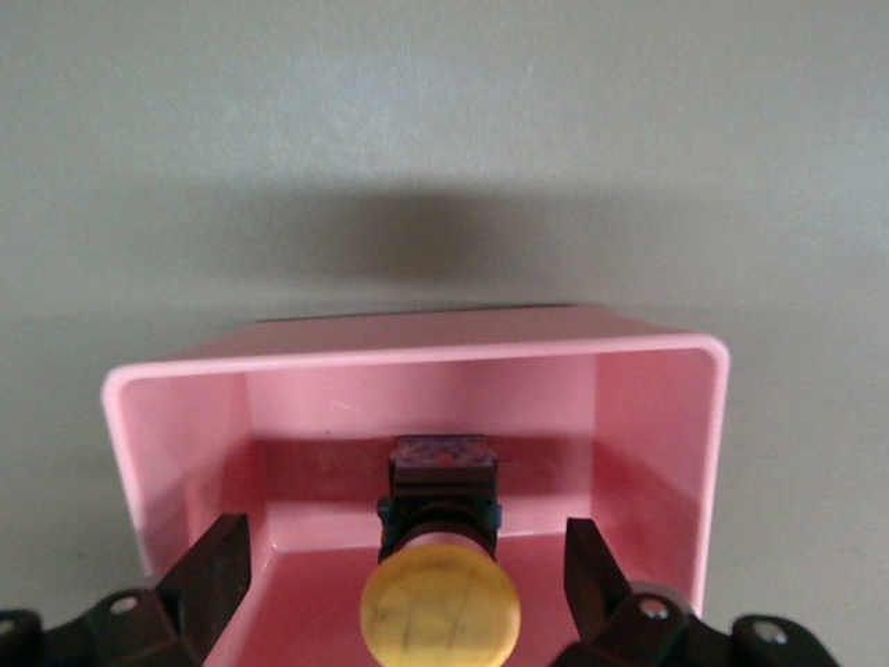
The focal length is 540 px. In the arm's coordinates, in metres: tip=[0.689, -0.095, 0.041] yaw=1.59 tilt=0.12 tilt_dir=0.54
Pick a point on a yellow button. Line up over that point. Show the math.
Yellow button: at (441, 591)
Going straight down, the gripper lands at: (412, 531)
Offset right in the image ≈ 0.006 m
Offset up in the image ≈ 0.010 m (as if seen from straight overhead; perspective puts the point's pixel below the landing spot)
Image right, in the arm's axes = (cos(yaw), sin(yaw)) = (cos(1.59), sin(1.59)) = (-0.019, 1.000)
Image up, in the arm's axes = (-sin(yaw), cos(yaw)) = (-1.000, -0.019)
Move = offset right × image right + offset up × image up = 0.006 × (-0.019, 1.000) + 0.010 × (-1.000, -0.019) = (-0.010, 0.006) m
New position = tip + move = (0.689, -0.095) + (-0.010, 0.006) = (0.679, -0.089) m
Length of the move = √((-0.010)² + 0.006²) = 0.012 m
Lined up already (within 0.02 m)? 0.012 < 0.02, so yes
